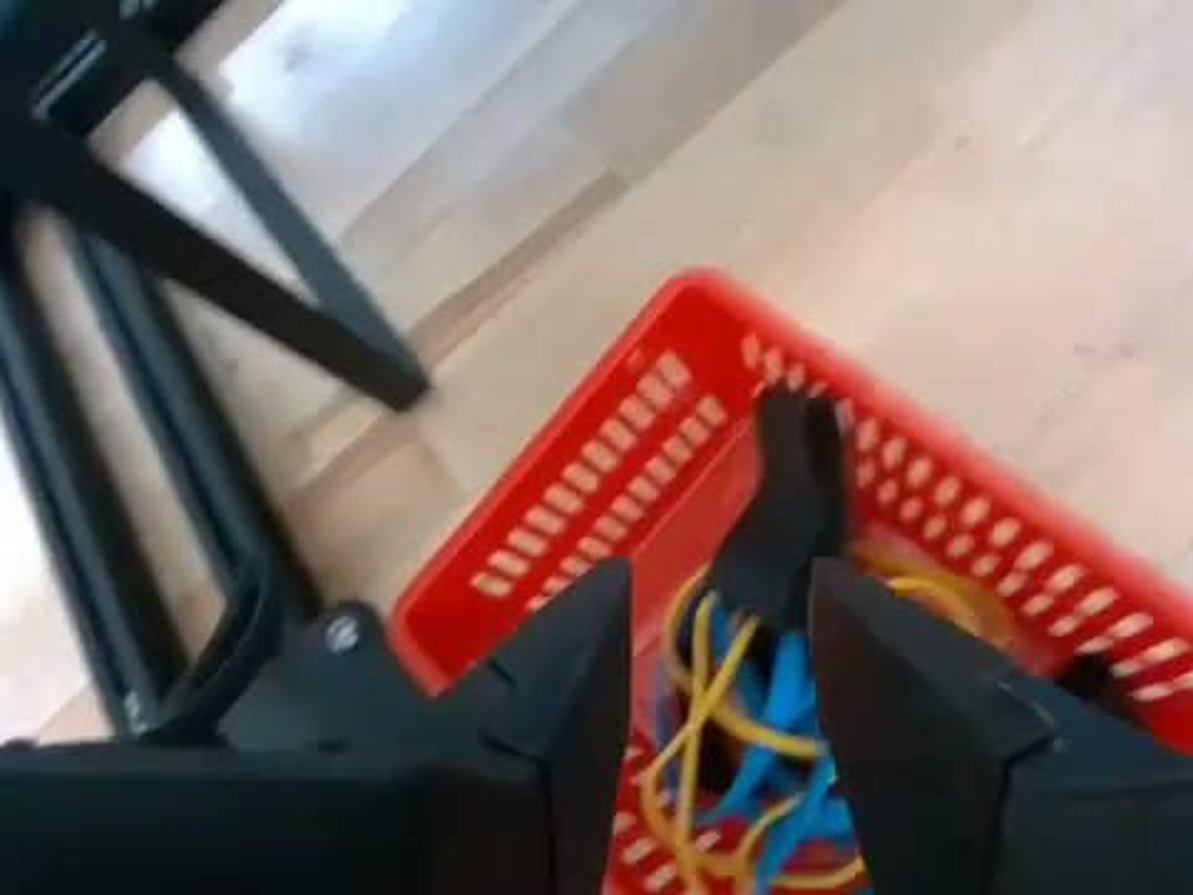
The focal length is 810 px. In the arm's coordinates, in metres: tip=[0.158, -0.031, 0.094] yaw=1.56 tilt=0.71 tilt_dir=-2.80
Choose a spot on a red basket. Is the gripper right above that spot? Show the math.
Red basket: pixel (627, 483)
Going straight down, the gripper lands at: (786, 639)
Error right in the image ≈ -0.041 m
Error up in the image ≈ 0.044 m
Image right, in the arm's axes = (cos(yaw), sin(yaw)) = (cos(1.56), sin(1.56)) = (0.011, 1.000)
Image up, in the arm's axes = (-sin(yaw), cos(yaw)) = (-1.000, 0.011)
Move = error right × image right + error up × image up = -0.041 × (0.011, 1.000) + 0.044 × (-1.000, 0.011) = (-0.044, -0.041) m
Target = tip + move = (0.158, -0.031) + (-0.044, -0.041) = (0.114, -0.072) m
Length of the move = √((-0.044)² + (-0.041)²) = 0.060 m
Lined up (within 0.02 m)? 0.060 ≥ 0.02, so no
